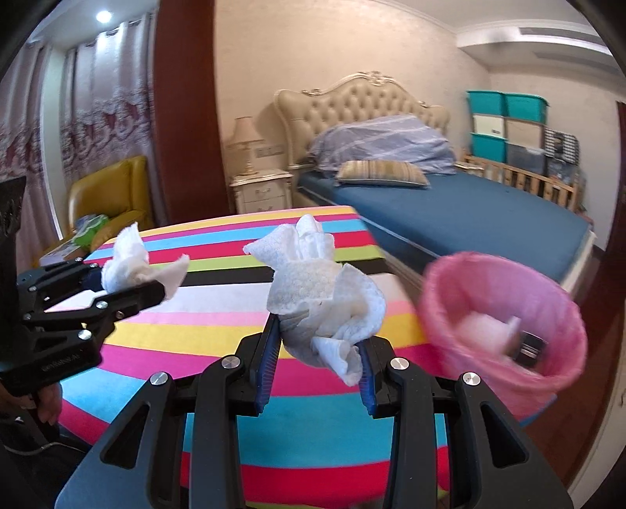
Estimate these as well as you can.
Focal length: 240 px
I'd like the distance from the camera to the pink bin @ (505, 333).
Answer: Roughly 9.3 in from the viewpoint.
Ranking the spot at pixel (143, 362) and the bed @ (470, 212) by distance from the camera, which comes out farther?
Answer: The bed @ (470, 212), by depth.
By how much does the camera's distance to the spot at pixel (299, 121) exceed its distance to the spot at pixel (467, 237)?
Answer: Just about 44.8 in.
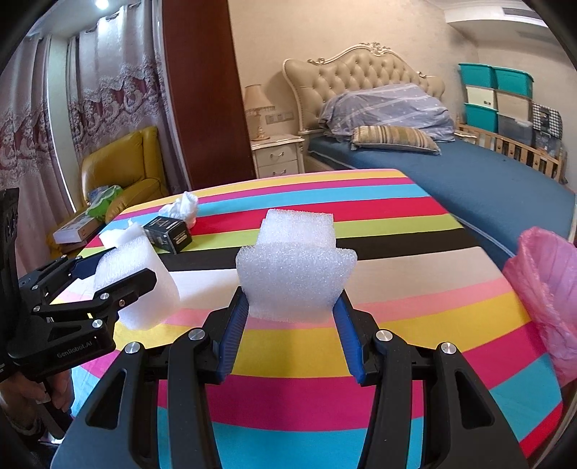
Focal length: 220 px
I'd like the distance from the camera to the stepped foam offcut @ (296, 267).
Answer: Roughly 3.9 in from the viewpoint.
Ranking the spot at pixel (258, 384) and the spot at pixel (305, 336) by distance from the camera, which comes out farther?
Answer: The spot at pixel (305, 336), by depth.
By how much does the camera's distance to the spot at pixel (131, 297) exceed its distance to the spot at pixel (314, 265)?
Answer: Just about 0.9 in.
